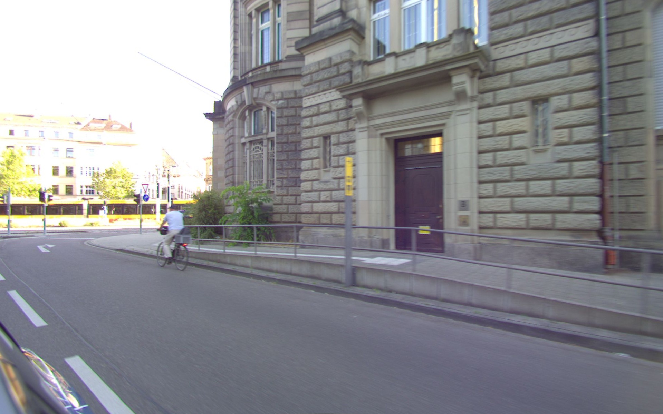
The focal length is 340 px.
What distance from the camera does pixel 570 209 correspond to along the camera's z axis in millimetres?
7019

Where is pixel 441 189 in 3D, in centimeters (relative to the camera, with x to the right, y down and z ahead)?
(313, -42, 934)

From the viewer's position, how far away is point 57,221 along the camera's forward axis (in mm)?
39440

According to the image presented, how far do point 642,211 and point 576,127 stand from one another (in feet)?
7.28

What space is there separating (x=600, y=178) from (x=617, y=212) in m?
1.26

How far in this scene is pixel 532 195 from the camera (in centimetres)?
746

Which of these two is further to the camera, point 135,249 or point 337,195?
point 135,249

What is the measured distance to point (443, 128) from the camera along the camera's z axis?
8.86 meters

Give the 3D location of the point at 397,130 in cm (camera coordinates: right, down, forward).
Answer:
(194, -199, 942)

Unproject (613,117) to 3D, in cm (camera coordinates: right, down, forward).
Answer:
(616, -184, 738)

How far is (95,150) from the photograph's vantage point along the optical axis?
214 feet

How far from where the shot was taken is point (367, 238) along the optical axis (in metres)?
9.52

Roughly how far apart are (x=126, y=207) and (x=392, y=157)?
4998 cm

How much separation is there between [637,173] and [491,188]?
9.17 feet

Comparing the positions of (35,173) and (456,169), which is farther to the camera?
(35,173)

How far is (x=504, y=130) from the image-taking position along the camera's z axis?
7.71 meters

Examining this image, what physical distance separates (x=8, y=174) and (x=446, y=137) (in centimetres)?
6948

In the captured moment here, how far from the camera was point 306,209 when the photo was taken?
13.5 metres

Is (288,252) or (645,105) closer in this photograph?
(645,105)

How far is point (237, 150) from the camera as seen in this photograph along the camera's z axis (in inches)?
612

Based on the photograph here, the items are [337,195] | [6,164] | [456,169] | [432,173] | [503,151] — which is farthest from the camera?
[6,164]

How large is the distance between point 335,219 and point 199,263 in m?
4.14

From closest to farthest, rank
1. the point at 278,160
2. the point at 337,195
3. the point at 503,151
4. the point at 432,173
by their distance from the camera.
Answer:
the point at 503,151 → the point at 432,173 → the point at 337,195 → the point at 278,160
